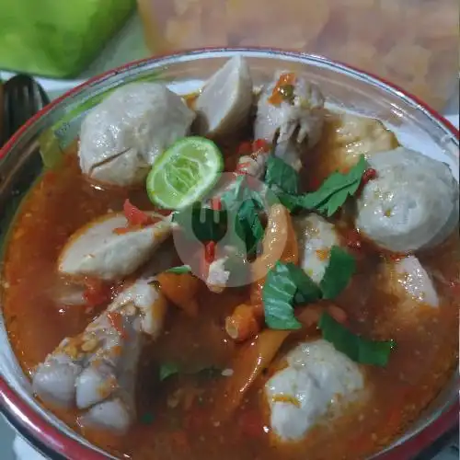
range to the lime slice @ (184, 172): 15.2 in
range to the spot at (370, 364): 13.9 in
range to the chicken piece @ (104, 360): 13.4 in
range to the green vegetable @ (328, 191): 15.1 in
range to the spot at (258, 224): 14.6 in
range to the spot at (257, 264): 14.4 in
